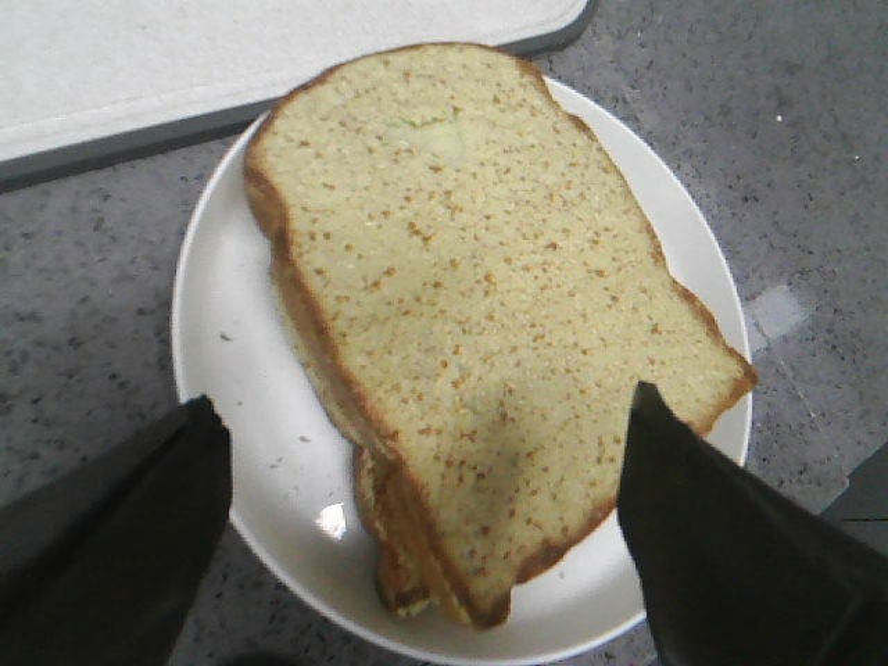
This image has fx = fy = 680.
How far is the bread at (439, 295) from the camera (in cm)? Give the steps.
True span ≈ 13.6 cm
Opposite edges: (300, 88), (595, 525)
Span in pixels = √((595 − 300)² + (525 − 88)²) = 527 px
Distance = focal length × true span / span in pixels = 680 × 13.6 / 527 = 17.5 cm
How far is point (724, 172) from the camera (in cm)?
28.5
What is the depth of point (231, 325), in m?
0.19
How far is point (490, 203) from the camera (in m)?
0.19
